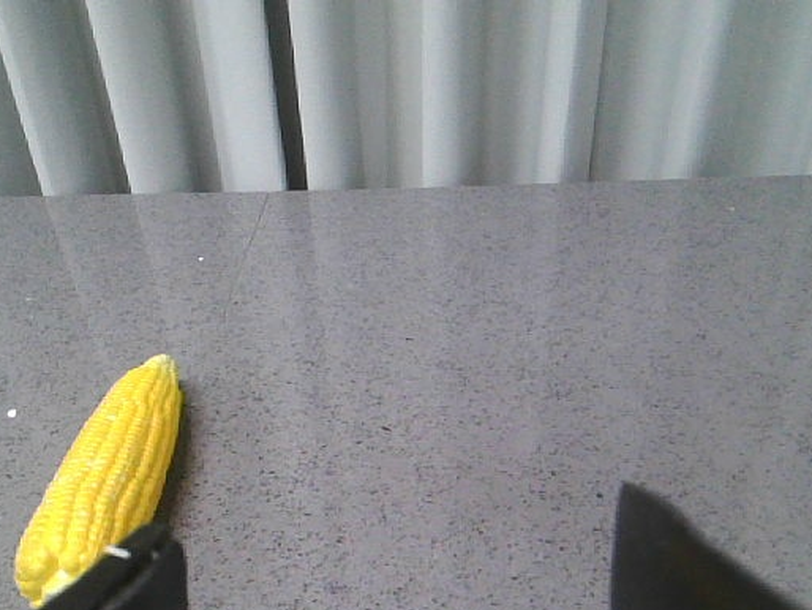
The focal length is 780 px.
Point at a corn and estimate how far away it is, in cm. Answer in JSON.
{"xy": [103, 493], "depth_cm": 35.5}
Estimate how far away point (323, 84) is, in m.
0.704
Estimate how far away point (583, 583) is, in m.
0.362
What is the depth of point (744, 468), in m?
0.419
